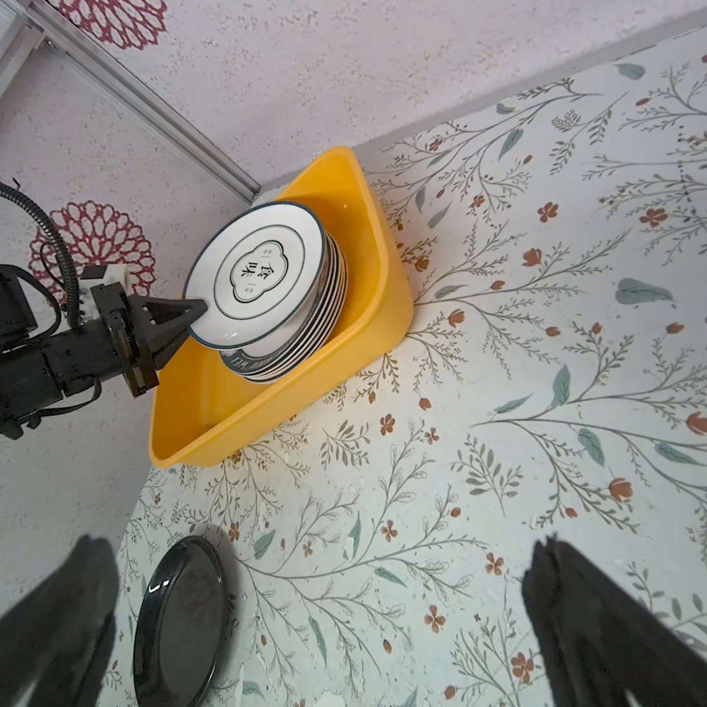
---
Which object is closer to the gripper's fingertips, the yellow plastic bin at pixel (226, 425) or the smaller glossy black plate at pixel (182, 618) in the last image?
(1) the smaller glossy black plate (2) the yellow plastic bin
2
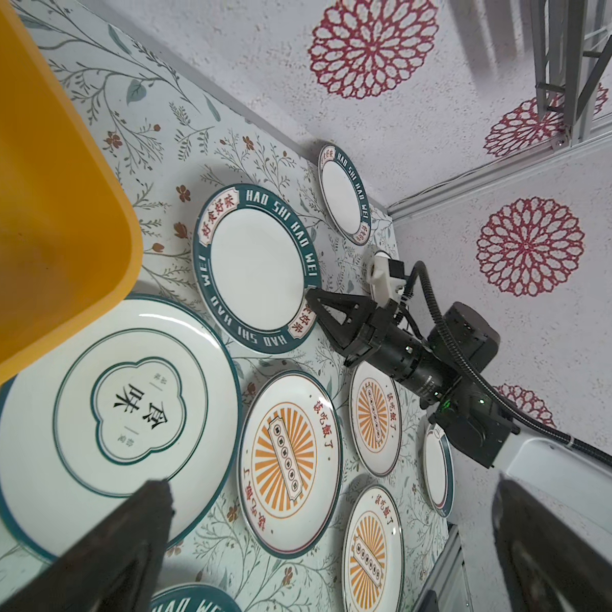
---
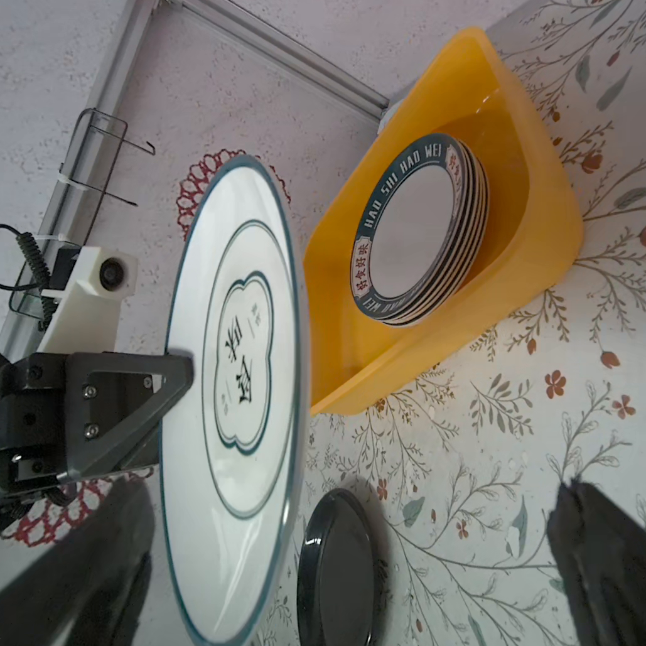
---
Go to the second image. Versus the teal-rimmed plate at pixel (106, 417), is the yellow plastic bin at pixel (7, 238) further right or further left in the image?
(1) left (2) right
1
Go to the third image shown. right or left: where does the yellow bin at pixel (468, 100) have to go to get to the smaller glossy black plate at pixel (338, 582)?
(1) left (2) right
1
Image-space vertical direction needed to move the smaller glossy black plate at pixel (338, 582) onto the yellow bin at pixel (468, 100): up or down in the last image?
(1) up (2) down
1
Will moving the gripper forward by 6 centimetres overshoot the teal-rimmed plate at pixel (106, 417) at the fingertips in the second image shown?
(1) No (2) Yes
1
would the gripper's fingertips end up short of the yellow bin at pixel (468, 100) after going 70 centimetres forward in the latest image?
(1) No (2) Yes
1
